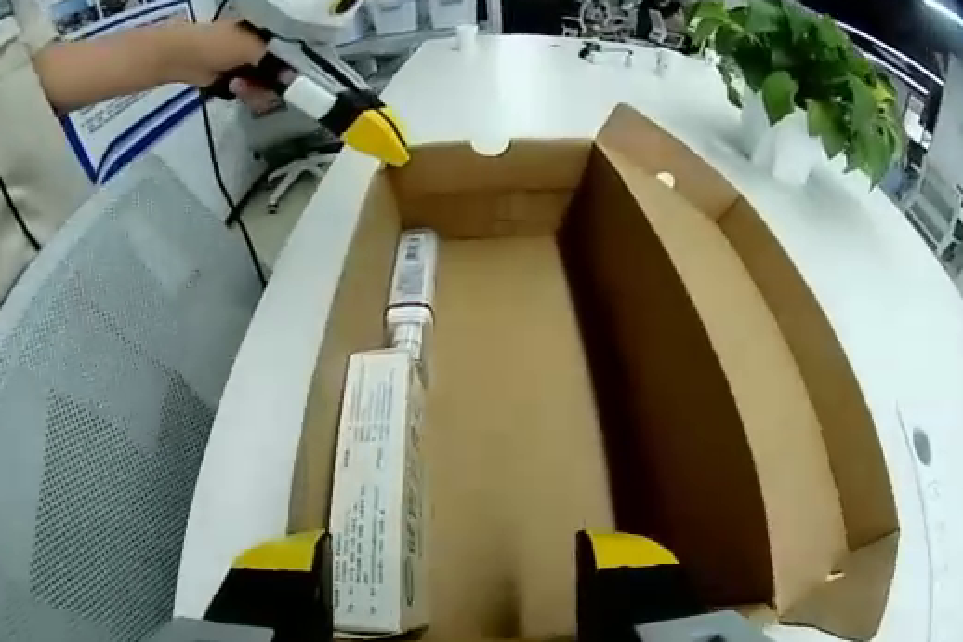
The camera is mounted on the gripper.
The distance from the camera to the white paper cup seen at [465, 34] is 863 mm.
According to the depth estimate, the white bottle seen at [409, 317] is 231 mm from the camera.
